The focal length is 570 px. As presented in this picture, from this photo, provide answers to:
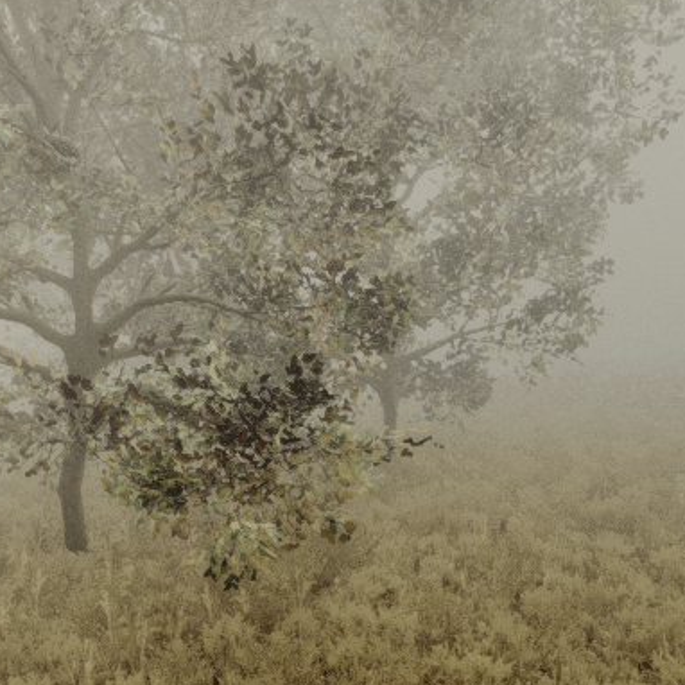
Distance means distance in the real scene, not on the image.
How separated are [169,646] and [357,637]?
1.79 metres

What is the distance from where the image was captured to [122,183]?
7111 millimetres

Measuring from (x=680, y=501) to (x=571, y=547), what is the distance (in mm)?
3683

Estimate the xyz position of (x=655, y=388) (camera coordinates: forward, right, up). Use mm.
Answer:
(28076, 14460, -2291)

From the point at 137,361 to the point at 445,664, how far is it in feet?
71.5

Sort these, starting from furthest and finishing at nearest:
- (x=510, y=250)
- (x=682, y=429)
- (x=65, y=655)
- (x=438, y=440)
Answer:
(x=682, y=429) > (x=438, y=440) > (x=510, y=250) > (x=65, y=655)

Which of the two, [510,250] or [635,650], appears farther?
[510,250]

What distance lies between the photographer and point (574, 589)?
709 cm

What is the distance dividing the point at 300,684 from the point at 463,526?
445 centimetres

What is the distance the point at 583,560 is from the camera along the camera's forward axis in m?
8.03

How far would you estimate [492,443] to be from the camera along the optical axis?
17417mm

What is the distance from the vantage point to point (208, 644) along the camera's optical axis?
517cm

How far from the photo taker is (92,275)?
317 inches

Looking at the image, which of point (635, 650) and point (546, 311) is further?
point (546, 311)

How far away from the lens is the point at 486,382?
45.8 ft

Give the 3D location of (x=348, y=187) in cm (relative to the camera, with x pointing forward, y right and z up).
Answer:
(585, 3, 152)

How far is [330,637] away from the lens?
225 inches

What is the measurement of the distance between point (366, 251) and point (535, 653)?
4.60 meters

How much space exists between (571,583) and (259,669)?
415 centimetres

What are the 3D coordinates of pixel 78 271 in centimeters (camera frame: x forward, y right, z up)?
(812, -387, 100)

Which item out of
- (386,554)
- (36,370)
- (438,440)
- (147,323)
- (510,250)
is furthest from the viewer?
(438,440)

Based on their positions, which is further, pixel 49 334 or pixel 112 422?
pixel 49 334

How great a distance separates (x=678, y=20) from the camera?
417 inches
